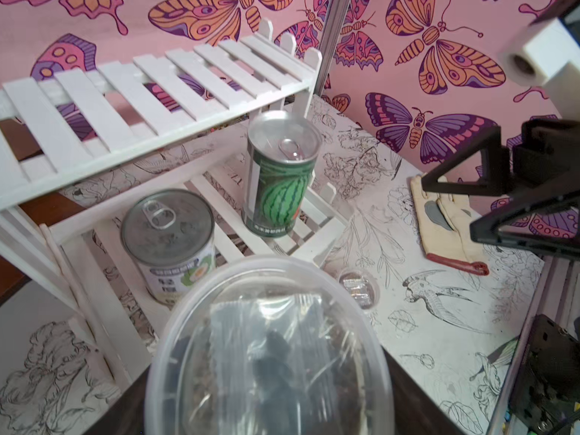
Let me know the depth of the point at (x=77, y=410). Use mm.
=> The depth is 286 millimetres.
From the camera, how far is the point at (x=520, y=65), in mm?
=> Close to 178 millimetres.
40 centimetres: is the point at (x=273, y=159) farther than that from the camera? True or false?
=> false
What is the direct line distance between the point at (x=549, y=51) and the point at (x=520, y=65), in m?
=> It's about 0.020 metres.
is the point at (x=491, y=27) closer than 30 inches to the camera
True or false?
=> true
